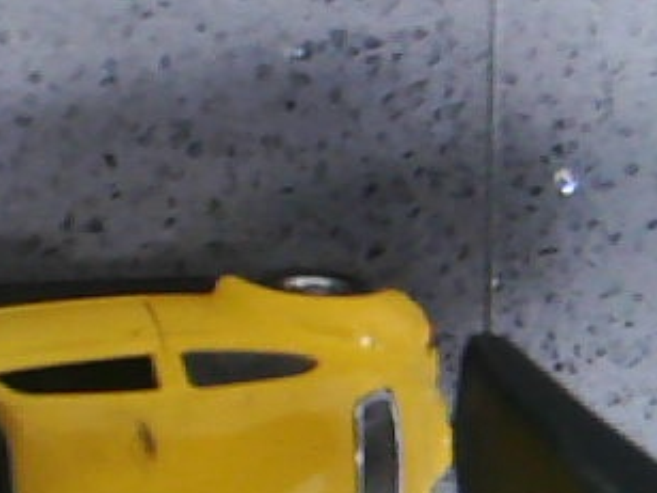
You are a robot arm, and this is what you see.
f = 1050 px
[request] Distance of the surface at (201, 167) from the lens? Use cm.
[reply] 15.8 cm.
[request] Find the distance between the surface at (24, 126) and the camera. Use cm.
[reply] 14.8 cm.
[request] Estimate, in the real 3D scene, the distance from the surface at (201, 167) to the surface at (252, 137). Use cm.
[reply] 0.9 cm.
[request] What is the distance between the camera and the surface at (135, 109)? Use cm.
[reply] 15.3 cm.
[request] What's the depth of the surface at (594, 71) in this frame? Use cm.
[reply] 17.8 cm.
